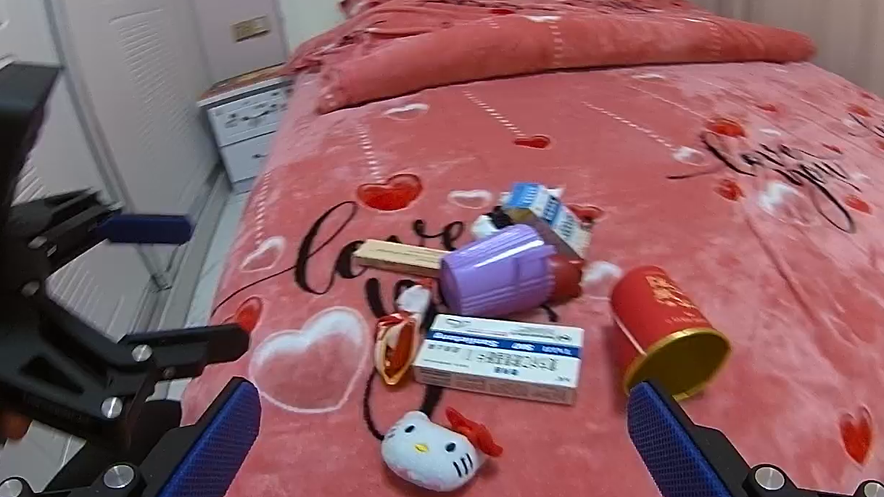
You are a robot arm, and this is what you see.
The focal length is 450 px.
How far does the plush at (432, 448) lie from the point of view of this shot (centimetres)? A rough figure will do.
Approximately 23 centimetres.
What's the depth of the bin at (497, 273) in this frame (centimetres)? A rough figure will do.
Estimated at 33 centimetres.
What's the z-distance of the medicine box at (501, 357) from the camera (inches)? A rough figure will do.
Roughly 12 inches from the viewpoint.
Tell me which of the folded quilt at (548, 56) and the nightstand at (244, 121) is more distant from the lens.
The nightstand.
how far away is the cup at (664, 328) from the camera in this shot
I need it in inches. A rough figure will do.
About 9 inches.
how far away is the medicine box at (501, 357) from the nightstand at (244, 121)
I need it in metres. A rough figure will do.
The distance is about 1.68 metres.
